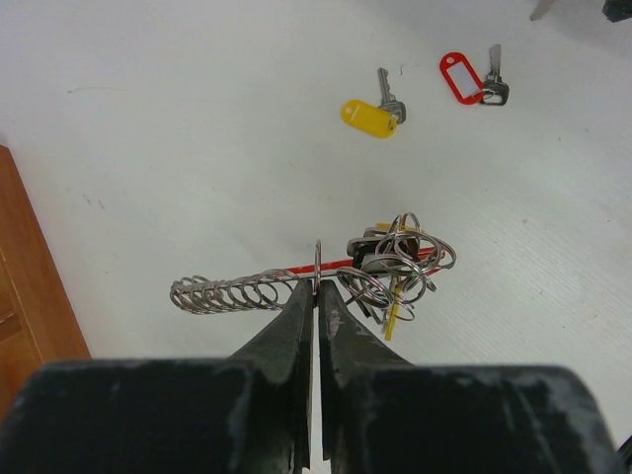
Quick check: width of the yellow-tagged key @ 362,116?
0.8 inches

dist the red tag @ 461,78 to the yellow-tagged key @ 362,116?
3.4 inches

2 inches of clearance, enough for the red tag @ 461,78? (Y/N)
Y

how long the yellow-tagged key @ 362,116 in real life
1.9 inches

How far back from the lens is the red tag @ 461,78?
12.4 inches

What's the z-distance of the yellow-tagged key @ 362,116 from the camera?
12.7 inches

